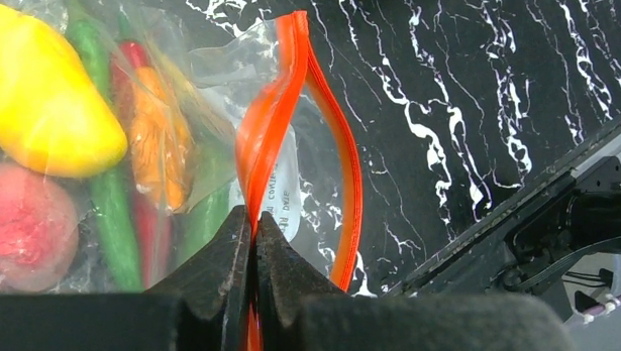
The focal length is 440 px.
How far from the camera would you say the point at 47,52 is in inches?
8.68

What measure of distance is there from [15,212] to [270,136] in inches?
6.84

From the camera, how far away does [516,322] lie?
0.118 feet

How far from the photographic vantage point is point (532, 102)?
0.483 meters

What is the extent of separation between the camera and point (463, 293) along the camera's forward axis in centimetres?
42.3

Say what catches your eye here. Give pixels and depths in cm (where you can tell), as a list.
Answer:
- orange-red zipper (275, 110)
- green pepper (106, 210): 24.4 cm

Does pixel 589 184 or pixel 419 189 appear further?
pixel 589 184

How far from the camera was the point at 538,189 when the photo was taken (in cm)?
47.8

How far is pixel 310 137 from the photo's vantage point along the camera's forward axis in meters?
0.351

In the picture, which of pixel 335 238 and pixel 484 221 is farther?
pixel 484 221

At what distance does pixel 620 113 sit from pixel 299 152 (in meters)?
0.434

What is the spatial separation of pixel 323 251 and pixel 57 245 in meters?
0.195

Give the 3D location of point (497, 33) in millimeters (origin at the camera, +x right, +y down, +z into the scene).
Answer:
(189, -145, 463)

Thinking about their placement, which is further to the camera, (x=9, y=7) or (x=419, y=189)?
(x=419, y=189)

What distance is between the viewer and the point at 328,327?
3.4 cm

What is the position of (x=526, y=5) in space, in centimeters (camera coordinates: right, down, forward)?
(23.0, -18.3, 48.9)

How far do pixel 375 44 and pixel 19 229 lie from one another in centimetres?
30.7

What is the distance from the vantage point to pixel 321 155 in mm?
354
